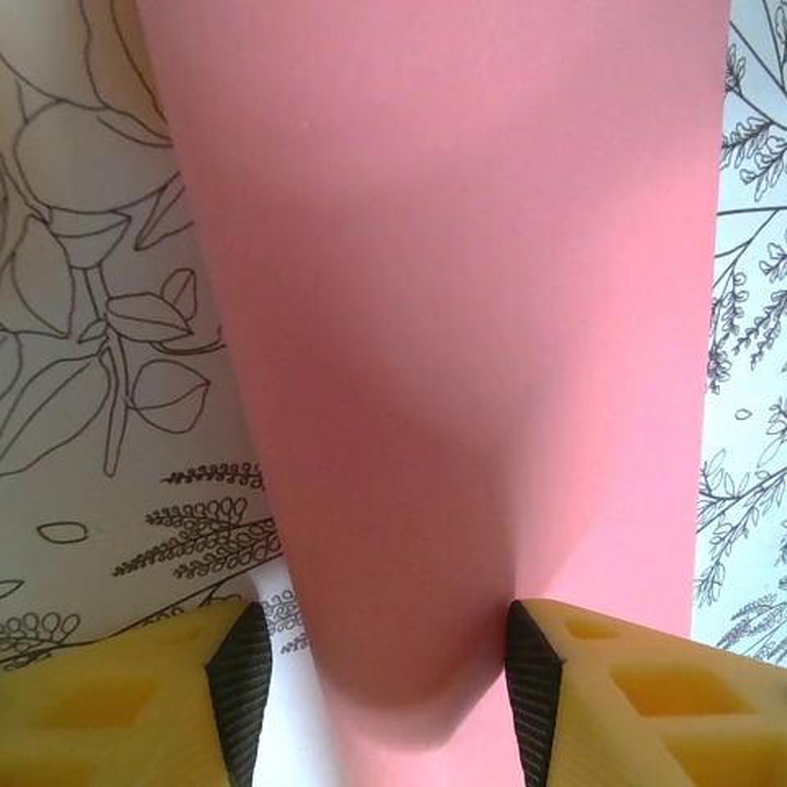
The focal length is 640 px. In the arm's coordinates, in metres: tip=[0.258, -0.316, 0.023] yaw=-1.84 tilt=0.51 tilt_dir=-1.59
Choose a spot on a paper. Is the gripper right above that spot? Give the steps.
Paper: at (450, 328)
Spot straight below the gripper: (380, 623)
Offset right in the picture ≈ 0.011 m
Offset up in the picture ≈ 0.043 m
Picture right, in the arm's axes = (cos(yaw), sin(yaw)) = (cos(-1.84), sin(-1.84)) = (-0.266, -0.964)
Picture up, in the arm's axes = (-sin(yaw), cos(yaw)) = (0.964, -0.266)
Move = offset right * picture right + offset up * picture up = 0.011 * (-0.266, -0.964) + 0.043 * (0.964, -0.266) = (0.039, -0.022) m
Target = tip + move = (0.258, -0.316) + (0.039, -0.022) = (0.297, -0.338) m
Distance to move = sqrt(0.039^2 + (-0.022)^2) = 0.045 m
Lined up (within 0.02 m)? 0.045 >= 0.02, so no
